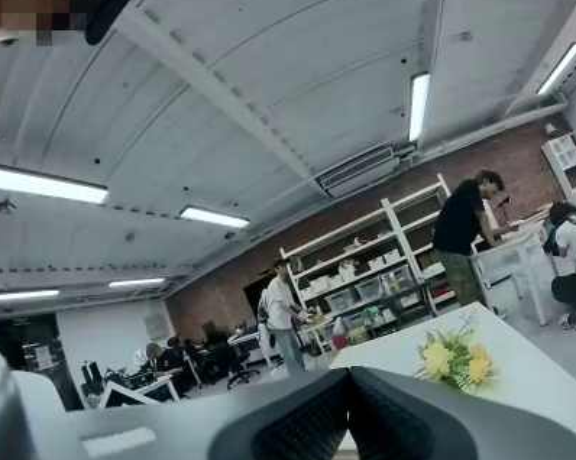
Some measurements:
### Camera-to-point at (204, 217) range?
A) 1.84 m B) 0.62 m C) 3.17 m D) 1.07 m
C

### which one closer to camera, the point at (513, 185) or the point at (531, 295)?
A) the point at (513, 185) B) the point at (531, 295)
B

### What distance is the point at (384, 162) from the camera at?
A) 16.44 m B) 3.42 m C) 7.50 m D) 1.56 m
B

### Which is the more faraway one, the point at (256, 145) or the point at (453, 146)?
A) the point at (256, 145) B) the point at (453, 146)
B

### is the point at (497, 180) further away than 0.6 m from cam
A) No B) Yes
B

